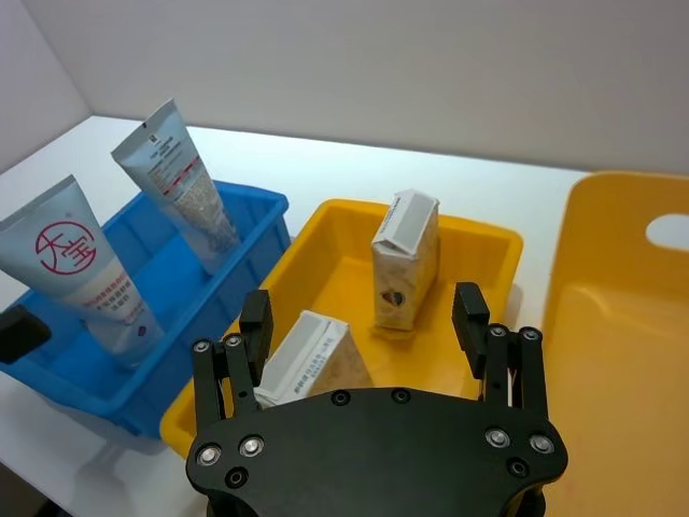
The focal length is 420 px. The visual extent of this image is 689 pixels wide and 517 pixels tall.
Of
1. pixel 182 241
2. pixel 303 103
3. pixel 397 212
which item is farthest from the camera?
pixel 303 103

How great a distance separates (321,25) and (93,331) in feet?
1.372

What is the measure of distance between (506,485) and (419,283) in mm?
239

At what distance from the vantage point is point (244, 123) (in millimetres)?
687

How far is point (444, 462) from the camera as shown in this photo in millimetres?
102

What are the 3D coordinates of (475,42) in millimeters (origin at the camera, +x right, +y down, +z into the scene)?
(137, -228, 446)

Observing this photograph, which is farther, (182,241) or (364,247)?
(182,241)

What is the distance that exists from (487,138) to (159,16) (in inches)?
19.12

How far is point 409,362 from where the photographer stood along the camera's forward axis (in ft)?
1.164

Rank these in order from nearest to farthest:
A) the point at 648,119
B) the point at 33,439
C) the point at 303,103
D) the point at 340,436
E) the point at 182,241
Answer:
the point at 340,436
the point at 33,439
the point at 648,119
the point at 182,241
the point at 303,103

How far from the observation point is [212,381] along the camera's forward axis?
5.71 inches

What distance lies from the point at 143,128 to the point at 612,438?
42.4cm

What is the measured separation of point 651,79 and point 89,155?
809 mm

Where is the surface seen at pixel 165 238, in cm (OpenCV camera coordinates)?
(-21.8, -2.3, 50.9)

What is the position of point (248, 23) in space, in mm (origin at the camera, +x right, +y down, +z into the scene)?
(-127, -304, 545)

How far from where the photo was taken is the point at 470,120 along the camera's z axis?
1.685 feet

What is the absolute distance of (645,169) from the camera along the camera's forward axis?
0.465 meters

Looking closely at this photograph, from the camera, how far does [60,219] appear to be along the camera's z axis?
29.8 cm

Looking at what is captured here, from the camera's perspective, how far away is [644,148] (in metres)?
0.449

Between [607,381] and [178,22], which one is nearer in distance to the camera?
[607,381]

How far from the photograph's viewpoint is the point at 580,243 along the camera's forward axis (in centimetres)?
34.5

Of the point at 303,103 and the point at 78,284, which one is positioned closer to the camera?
the point at 78,284

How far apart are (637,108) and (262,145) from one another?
1.616 ft
